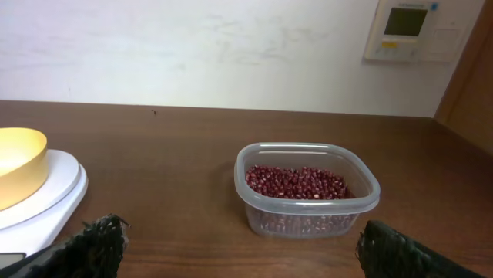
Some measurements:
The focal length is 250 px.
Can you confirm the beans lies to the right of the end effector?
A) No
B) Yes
B

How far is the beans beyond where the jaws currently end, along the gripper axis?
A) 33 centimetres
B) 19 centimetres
B

